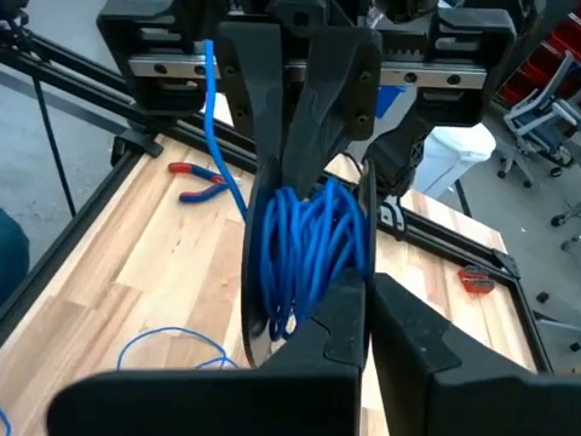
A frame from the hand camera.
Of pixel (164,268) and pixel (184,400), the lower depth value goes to pixel (184,400).
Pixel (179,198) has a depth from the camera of fifty-five centimetres.
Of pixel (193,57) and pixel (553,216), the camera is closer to pixel (193,57).
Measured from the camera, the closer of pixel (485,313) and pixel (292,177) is pixel (292,177).
